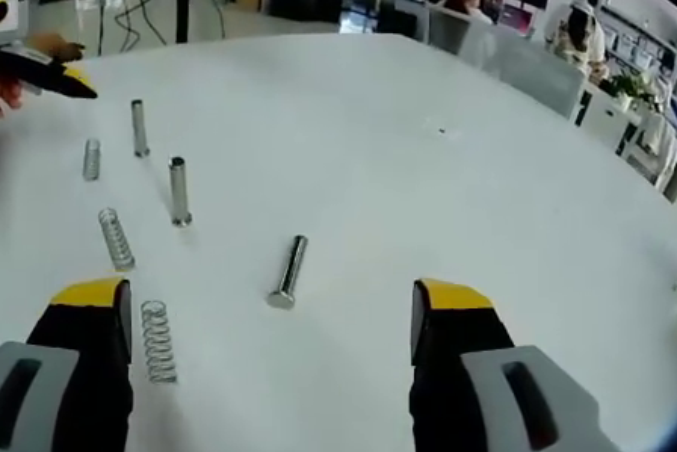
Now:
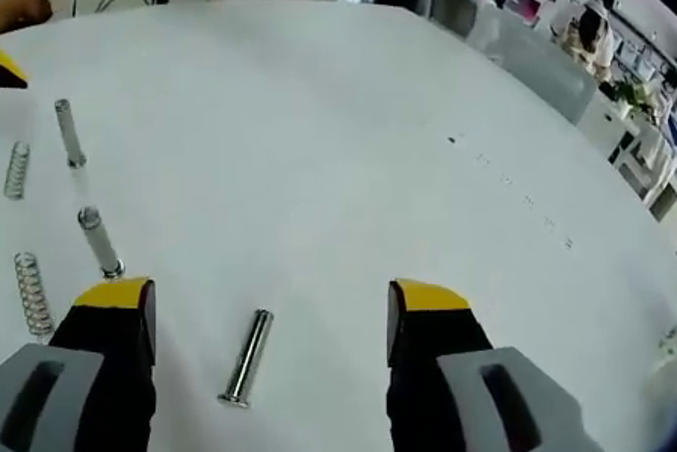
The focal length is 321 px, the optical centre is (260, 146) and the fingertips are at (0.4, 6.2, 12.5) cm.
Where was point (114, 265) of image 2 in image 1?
[184, 214]
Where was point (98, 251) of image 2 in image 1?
[172, 205]
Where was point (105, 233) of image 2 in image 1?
[184, 180]
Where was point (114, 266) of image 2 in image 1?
[184, 216]
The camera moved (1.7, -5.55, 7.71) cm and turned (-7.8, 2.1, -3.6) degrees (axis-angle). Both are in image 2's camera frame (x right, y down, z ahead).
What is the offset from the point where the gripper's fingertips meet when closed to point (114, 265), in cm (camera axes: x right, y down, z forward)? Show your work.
Same point in image 1: (184, 214)
Lens distortion: too large to triangulate
Depth by eye ≈ 16.5 cm
Right of the camera ≈ -8.6 cm
Down from the camera ≈ 7.0 cm
Offset = (right, down, depth) − fingertips = (-8.6, 7.0, 16.5) − (0.4, 6.2, 12.5) = (-9.0, 0.8, 4.0) cm
Would the fingertips close on that exact spot? no
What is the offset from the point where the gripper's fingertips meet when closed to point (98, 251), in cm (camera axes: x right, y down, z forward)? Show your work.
Same point in image 1: (172, 205)
Lens distortion: too large to triangulate
Depth by eye ≈ 15.0 cm
Right of the camera ≈ -8.7 cm
Down from the camera ≈ 5.7 cm
Offset = (right, down, depth) − fingertips = (-8.7, 5.7, 15.0) − (0.4, 6.2, 12.5) = (-9.1, -0.5, 2.5) cm
Would the fingertips close on that exact spot? no
